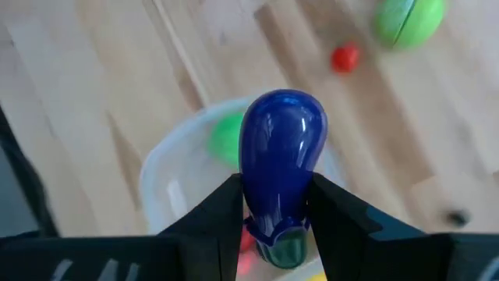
Any idea how wide the eggplant @ (281, 152) is? Use cm. Answer in JSON.
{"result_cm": 3}
Estimate the physical length of the eggplant @ (281, 152) from the picture. Use cm. Answer in JSON.
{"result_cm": 7}
what depth is the eggplant @ (281, 152) at
Use cm. Answer in JSON.
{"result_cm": 9}
